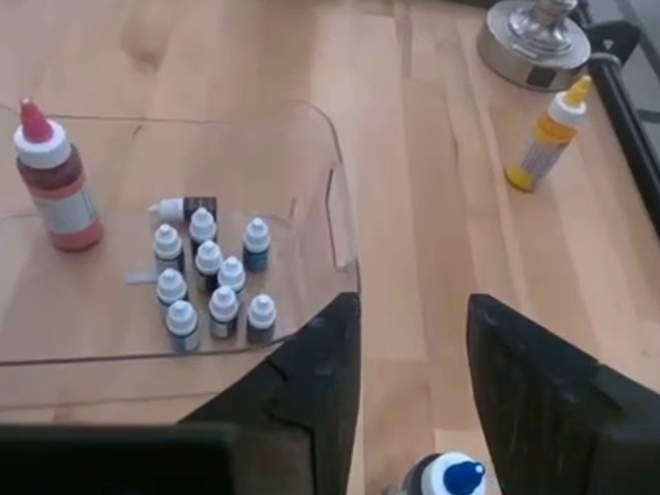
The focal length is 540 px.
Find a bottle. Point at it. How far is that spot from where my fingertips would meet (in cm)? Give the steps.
Where the fingertips would meet: at (417, 335), depth ~ 10.9 cm
Bottle: at (50, 162), depth ~ 30.6 cm
Ahead = object depth - fingertip depth = 30.6 - 10.9 = 19.7 cm
Right of the fingertips ~ -19.2 cm
Down from the fingertips ~ -6.5 cm
Straight-line distance = sqrt(ahead**2 + right**2 + down**2) = sqrt(19.7**2 + (-19.2)**2 + (-6.5)**2) = 28.3 cm
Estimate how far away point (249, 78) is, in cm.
51.6
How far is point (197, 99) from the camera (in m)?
0.48
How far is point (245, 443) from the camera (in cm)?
3.9
